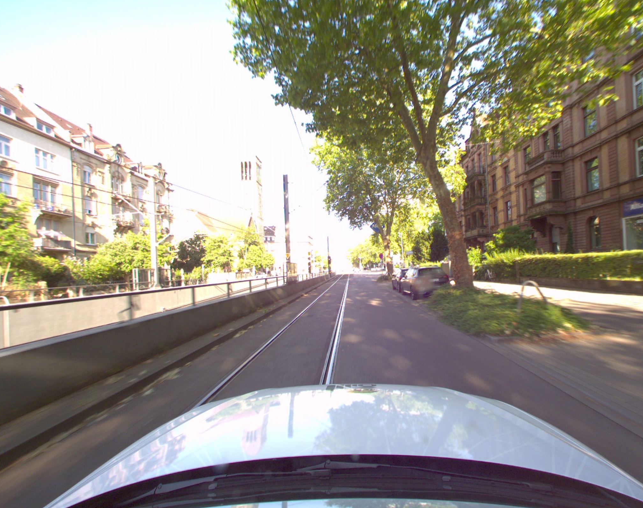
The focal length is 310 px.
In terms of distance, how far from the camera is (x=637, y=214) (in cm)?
1592

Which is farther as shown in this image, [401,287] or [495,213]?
[495,213]

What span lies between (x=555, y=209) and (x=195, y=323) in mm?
24979

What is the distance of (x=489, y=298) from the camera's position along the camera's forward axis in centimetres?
750

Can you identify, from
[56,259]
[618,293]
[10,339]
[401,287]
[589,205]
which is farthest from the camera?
[56,259]

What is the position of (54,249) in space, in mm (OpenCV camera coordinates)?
(-26476, -368, 33300)

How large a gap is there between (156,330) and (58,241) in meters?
36.9

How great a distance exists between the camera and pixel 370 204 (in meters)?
35.6

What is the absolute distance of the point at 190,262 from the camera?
72.2 meters

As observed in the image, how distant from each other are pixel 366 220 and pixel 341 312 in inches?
1133

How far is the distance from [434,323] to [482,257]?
19015mm

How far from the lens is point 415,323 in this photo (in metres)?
7.72

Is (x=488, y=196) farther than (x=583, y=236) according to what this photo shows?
Yes

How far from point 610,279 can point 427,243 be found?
1235 inches

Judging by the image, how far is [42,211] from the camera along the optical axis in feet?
107

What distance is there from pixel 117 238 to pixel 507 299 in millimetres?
41281

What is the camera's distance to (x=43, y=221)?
3338cm

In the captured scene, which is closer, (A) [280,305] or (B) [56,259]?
(A) [280,305]

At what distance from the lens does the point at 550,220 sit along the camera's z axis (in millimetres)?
21537

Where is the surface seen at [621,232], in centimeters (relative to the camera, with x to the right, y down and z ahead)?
(1786, -129, 1689)

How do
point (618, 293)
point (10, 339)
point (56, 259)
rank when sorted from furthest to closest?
point (56, 259), point (10, 339), point (618, 293)

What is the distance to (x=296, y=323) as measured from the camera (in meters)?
8.75

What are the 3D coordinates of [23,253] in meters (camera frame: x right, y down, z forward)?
(-21.18, 0.01, 24.08)
